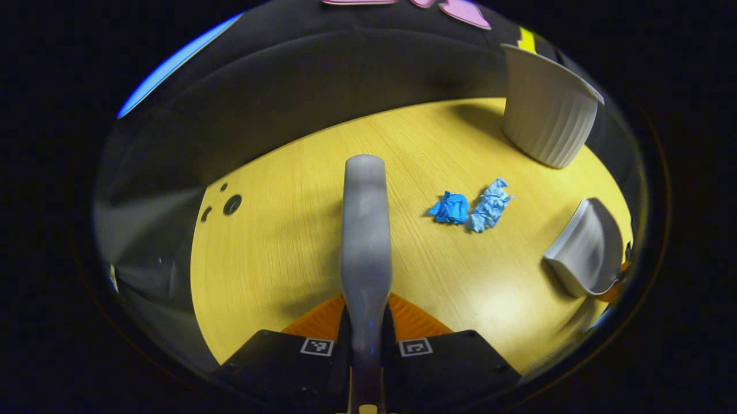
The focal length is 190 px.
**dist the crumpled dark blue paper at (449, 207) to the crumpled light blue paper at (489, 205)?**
I get 5.7 centimeters.

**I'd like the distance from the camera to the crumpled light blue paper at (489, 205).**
Around 19.1 centimeters.

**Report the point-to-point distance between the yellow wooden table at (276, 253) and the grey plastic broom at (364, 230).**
15.7 centimeters

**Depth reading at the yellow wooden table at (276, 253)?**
I'd say 21.3 centimeters.

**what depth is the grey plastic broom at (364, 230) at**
Estimated at 12.1 centimeters.

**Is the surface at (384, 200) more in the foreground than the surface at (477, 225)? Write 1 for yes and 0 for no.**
1

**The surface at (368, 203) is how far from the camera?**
Somewhere near 13.0 centimeters.

